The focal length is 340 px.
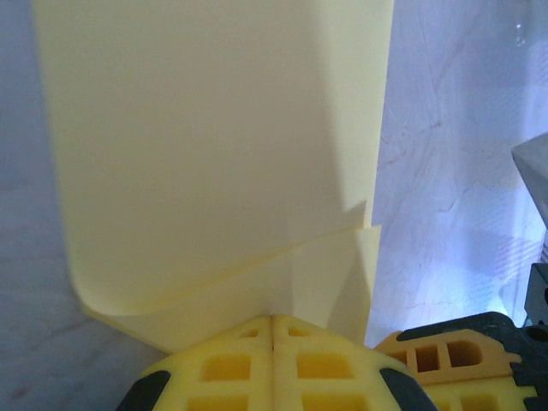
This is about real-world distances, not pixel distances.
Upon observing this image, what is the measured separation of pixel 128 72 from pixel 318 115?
2.13 inches

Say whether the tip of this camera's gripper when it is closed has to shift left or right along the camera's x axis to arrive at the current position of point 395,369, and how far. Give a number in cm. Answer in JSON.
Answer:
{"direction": "right", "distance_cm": 2.3}

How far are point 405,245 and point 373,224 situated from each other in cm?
3.4

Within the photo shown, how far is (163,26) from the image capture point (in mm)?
62

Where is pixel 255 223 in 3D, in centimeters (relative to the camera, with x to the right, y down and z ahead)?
(-0.3, 0.4, 8.6)

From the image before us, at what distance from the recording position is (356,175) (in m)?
0.114

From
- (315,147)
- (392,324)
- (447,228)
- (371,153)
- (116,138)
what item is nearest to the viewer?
(116,138)

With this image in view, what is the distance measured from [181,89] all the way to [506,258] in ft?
1.203

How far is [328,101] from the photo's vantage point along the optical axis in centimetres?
9.8

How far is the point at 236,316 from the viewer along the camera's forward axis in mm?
85

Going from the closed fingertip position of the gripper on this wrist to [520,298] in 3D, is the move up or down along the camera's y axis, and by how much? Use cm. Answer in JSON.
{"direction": "down", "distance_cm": 8.4}

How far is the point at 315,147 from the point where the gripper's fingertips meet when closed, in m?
0.054

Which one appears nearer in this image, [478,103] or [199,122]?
[199,122]

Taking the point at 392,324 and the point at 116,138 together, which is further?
the point at 392,324

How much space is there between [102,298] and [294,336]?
0.138ft

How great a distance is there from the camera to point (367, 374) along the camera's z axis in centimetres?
6.1

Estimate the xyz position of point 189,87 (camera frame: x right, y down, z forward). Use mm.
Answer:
(-16, -24, 67)

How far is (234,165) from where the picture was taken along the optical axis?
7.8 cm

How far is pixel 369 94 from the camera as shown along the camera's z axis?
112 millimetres

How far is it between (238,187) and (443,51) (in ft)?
0.414

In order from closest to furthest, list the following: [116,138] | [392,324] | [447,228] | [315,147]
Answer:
1. [116,138]
2. [315,147]
3. [392,324]
4. [447,228]

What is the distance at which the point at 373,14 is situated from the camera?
0.106 meters

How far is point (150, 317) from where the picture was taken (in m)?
0.069

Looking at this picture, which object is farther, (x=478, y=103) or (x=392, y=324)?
(x=478, y=103)

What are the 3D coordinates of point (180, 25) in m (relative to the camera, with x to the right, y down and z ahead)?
(-0.017, -0.035, 0.064)

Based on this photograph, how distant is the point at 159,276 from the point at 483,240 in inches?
10.12

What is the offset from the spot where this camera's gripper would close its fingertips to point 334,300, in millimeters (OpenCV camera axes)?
(21, -3, 21)
